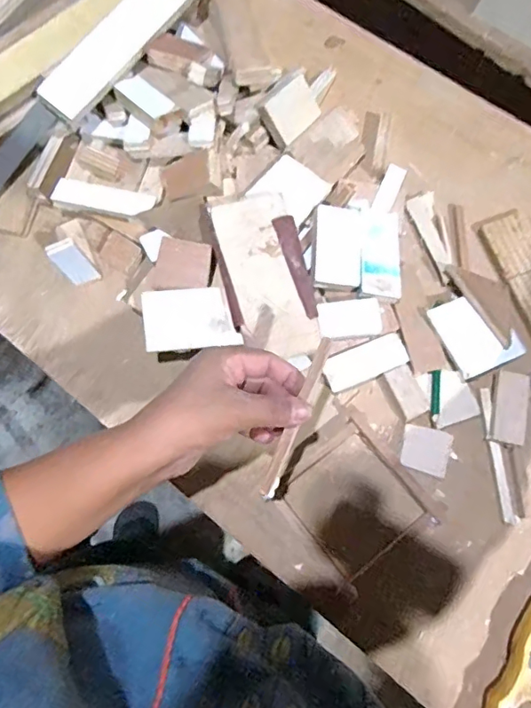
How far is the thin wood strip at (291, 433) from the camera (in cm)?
37.4
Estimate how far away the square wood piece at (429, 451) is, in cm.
46.9
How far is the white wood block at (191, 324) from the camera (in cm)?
47.6
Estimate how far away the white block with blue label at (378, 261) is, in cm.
49.5
